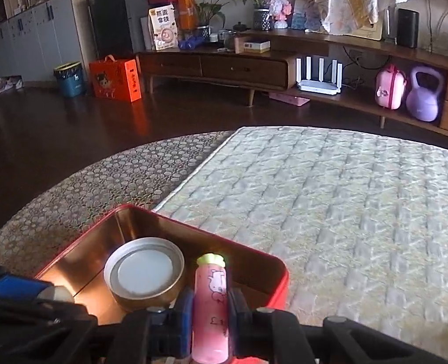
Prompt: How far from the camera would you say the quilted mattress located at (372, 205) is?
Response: The camera is 38.9 centimetres from the quilted mattress located at (372, 205).

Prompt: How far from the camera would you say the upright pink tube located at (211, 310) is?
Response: The camera is 11.6 centimetres from the upright pink tube located at (211, 310).

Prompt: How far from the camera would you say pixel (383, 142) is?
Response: The camera is 52.4 centimetres from pixel (383, 142).

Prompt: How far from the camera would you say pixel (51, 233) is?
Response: The camera is 39.1 centimetres from pixel (51, 233).

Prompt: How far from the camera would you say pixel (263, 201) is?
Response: The camera is 40.8 centimetres from pixel (263, 201).

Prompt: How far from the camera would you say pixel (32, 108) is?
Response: The camera is 264.8 centimetres from pixel (32, 108).

